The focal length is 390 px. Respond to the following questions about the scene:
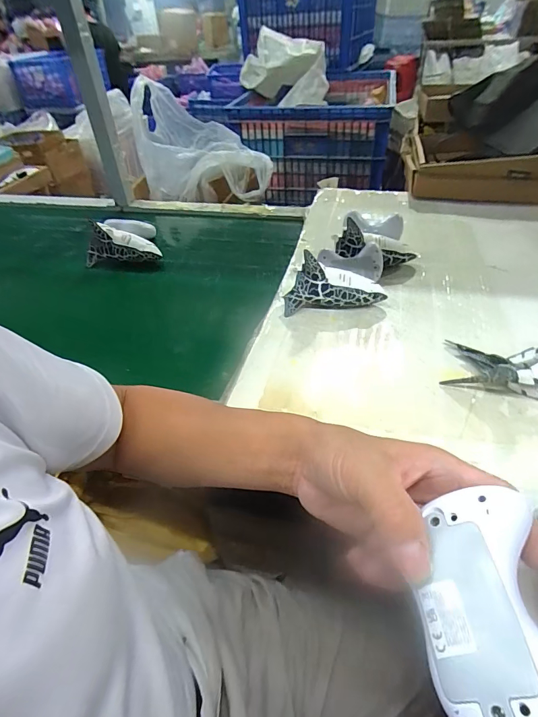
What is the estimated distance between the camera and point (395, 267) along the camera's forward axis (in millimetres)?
741

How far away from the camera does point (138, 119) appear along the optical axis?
116.5 cm

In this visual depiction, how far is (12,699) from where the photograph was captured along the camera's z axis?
16.8 centimetres

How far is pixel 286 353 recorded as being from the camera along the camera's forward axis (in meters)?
0.586

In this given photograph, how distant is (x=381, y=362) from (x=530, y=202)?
659 millimetres

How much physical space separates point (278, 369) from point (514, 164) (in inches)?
29.76

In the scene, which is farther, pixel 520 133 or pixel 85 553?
pixel 520 133

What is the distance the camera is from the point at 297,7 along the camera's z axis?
212.8 centimetres

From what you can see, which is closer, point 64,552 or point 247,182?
point 64,552

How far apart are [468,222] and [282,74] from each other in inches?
53.47

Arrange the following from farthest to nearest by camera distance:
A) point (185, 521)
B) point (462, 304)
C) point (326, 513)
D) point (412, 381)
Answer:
1. point (185, 521)
2. point (462, 304)
3. point (412, 381)
4. point (326, 513)

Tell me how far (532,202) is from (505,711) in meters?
1.026

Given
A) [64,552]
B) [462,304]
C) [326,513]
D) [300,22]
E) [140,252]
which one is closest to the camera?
[64,552]

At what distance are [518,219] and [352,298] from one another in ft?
1.689

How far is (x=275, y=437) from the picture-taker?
308 millimetres

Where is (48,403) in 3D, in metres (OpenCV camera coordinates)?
(-0.164, 0.033, 0.290)

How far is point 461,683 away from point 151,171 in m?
1.291

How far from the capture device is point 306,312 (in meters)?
0.664

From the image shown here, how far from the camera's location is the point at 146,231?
0.877 metres

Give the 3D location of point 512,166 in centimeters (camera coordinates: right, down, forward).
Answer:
(54.0, -42.6, 86.6)

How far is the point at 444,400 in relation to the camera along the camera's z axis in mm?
499

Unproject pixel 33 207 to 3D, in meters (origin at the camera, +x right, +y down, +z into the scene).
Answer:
(-0.682, -0.436, 1.132)

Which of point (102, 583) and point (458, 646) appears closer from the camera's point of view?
point (458, 646)
